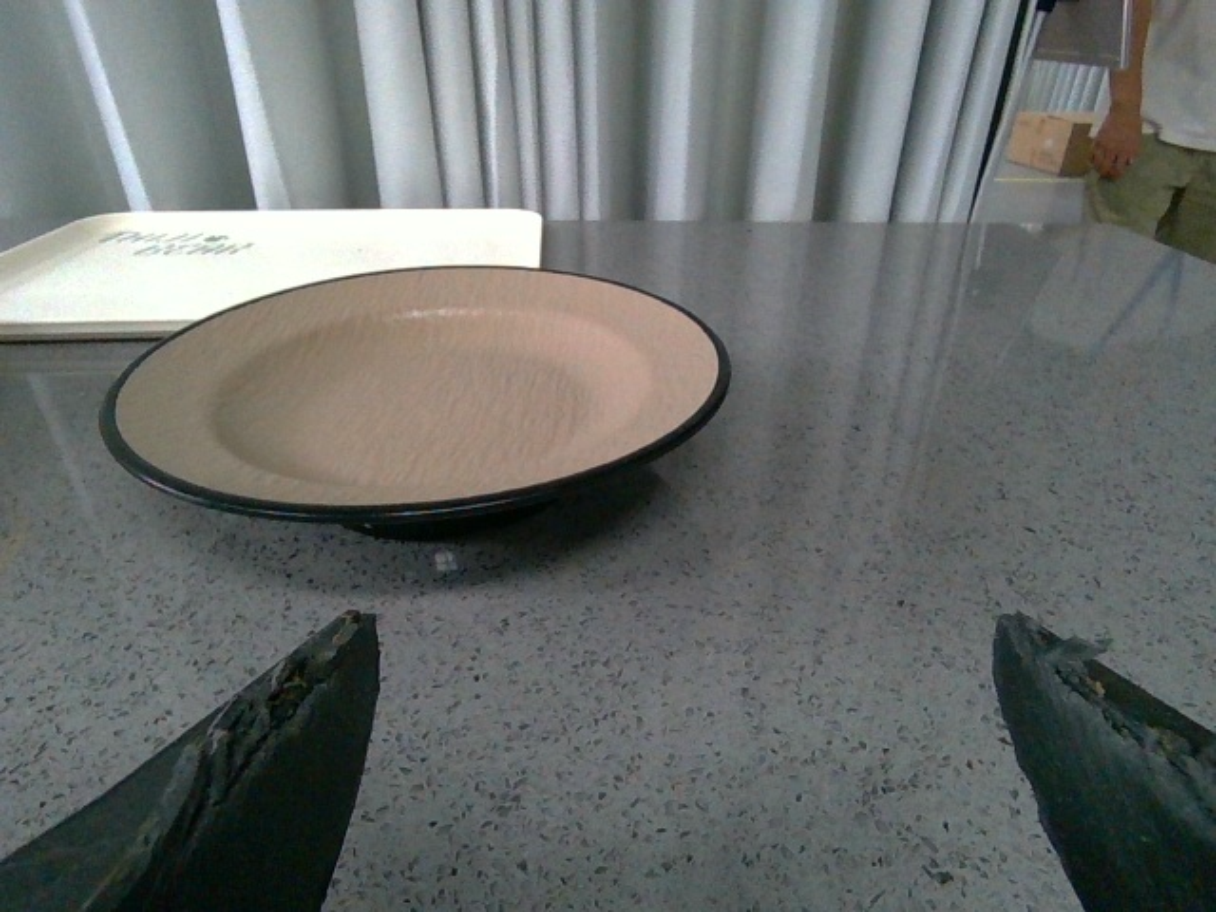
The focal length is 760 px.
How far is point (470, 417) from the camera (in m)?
0.31
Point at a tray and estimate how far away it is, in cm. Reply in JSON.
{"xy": [124, 274], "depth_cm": 52.4}
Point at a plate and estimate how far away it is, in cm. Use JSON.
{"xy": [394, 399], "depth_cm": 31.9}
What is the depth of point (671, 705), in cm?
20.5
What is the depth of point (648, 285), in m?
0.53
